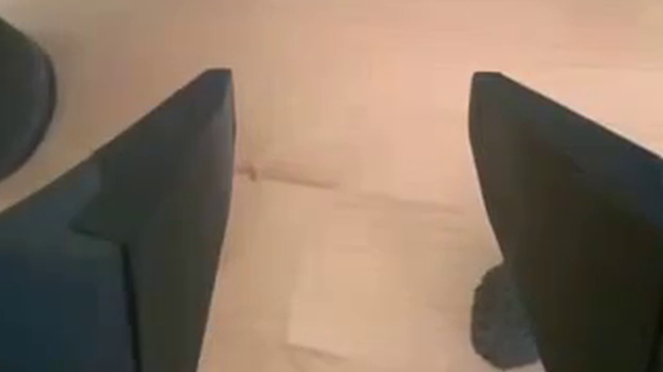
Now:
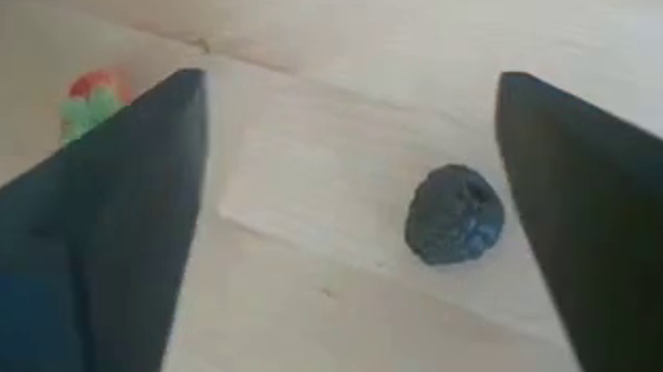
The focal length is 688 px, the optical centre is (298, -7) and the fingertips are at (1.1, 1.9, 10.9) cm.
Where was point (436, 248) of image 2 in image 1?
[502, 350]
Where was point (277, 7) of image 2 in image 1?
[313, 124]
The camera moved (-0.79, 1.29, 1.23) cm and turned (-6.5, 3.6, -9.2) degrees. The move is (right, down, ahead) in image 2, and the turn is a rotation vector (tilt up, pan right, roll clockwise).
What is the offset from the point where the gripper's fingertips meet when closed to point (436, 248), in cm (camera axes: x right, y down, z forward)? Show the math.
Same point in image 1: (502, 350)
Lens distortion: small
Corrected for the turn = (502, 350) rotated by (6.5, -3.6, 9.2) degrees = (397, 275)
Parallax in x = 397 - 436 = -39 px
Pixels from centre = 397 - 298 = 99 px
Depth = (focal length × move right - pixels from centre × move ahead) / parallax = (688 × (-0.79) - 99 × 1.23) / (-39) = (-543.52 - 121.77) / (-39) = -665.29 / (-39) = 17.1 cm
Right of the camera = (x - centre x) × depth / focal length = (436 - 298) × 17.1 / 688 = 3.4 cm
Down from the camera = (y - centre y) × depth / focal length = (248 - (-7)) × 17.1 / 688 = 6.3 cm
Offset = (right, down, depth) - fingertips = (3.4, 6.3, 17.1) - (1.1, 1.9, 10.9) = (2.3, 4.4, 6.2) cm
Would the fingertips close on that exact spot? no
